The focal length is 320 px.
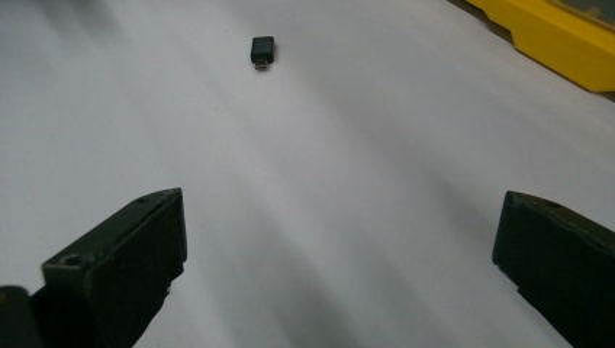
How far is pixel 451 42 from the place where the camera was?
20.8 cm

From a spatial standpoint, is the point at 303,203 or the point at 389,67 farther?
the point at 389,67

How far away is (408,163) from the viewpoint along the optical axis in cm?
16.5

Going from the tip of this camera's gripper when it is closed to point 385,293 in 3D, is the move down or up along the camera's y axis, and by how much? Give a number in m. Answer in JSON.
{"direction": "down", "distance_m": 0.044}

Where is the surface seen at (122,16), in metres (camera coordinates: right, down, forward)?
(-0.145, -0.124, 0.246)

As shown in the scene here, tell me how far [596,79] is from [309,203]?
17.3 cm

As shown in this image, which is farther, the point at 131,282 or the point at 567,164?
the point at 567,164

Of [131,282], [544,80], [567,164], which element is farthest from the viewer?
[544,80]

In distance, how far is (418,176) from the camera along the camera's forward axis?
16.1 cm

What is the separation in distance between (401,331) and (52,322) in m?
0.116

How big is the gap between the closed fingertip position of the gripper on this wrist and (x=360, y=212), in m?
0.046

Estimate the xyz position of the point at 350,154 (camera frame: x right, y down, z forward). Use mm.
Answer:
(23, -10, 170)

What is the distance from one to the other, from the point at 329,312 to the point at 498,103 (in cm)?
14.9

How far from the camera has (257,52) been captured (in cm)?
20.2

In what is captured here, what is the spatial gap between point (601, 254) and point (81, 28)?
321 millimetres

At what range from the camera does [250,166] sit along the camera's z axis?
0.170 m

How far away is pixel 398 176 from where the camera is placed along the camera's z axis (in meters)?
0.161

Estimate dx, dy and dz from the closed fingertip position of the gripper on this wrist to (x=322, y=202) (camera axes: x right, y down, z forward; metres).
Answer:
(-0.001, 0.008, 0.044)

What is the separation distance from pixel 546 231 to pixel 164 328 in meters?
0.139

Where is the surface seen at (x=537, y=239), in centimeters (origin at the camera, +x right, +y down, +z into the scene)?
(5.5, 1.6, 7.5)

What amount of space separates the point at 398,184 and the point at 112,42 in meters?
0.227

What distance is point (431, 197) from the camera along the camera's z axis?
6.09 inches

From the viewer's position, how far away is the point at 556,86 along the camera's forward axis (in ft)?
0.606

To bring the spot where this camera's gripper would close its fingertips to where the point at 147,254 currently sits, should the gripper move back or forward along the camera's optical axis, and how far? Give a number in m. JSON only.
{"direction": "back", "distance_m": 0.044}

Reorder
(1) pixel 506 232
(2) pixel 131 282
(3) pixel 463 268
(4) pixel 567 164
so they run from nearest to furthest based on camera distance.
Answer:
(2) pixel 131 282, (1) pixel 506 232, (3) pixel 463 268, (4) pixel 567 164

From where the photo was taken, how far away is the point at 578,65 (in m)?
0.176

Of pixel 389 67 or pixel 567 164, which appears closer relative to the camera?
pixel 567 164
